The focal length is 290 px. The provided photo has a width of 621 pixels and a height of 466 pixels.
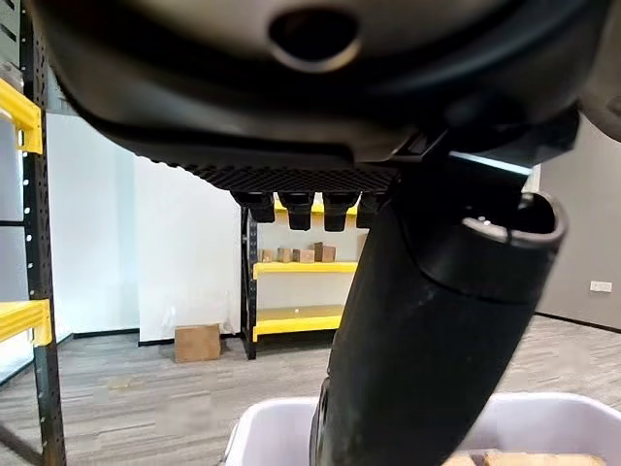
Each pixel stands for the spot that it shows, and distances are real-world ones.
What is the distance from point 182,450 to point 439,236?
4.294 ft

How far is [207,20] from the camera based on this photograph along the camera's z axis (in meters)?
0.041

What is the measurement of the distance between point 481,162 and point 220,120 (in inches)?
2.07

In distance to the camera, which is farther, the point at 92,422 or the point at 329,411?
the point at 92,422

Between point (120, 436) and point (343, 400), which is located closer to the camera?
point (343, 400)

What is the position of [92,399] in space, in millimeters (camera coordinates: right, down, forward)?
(-1020, 680, 1269)

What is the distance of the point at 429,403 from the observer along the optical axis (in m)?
0.067

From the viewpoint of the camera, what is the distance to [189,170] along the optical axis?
69mm

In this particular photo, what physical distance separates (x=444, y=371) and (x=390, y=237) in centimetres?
3.2

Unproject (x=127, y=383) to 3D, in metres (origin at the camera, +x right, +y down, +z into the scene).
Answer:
(-0.944, 0.667, 1.392)

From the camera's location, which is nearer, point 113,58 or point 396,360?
point 113,58

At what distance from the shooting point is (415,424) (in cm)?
6.9

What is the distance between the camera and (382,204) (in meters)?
0.071

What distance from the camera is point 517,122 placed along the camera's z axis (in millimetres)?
52

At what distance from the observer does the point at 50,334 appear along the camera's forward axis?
69.9cm

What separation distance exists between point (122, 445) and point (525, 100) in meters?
1.440

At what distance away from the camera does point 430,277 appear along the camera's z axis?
0.197ft

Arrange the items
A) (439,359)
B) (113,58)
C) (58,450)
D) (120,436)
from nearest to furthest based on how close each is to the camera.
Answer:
(113,58) < (439,359) < (58,450) < (120,436)

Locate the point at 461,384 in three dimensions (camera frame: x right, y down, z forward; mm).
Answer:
(31, 31, 65)

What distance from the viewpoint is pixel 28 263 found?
2.225 feet

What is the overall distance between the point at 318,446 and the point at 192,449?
1.233 metres

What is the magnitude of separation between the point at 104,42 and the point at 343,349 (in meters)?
0.077

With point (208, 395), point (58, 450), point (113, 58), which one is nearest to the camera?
point (113, 58)
